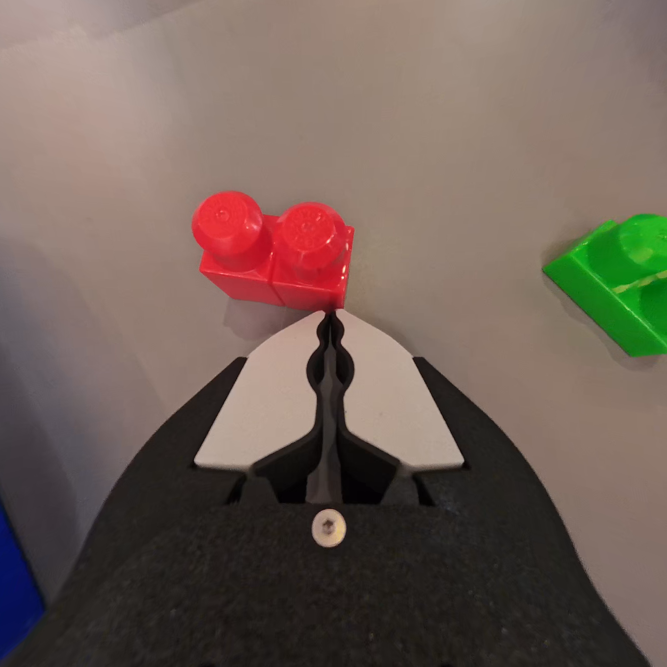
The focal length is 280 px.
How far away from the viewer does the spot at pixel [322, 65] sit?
approx. 18 cm

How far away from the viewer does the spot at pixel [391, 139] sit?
approx. 17 cm

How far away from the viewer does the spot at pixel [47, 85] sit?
approx. 18 cm

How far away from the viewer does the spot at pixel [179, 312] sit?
approx. 16 cm

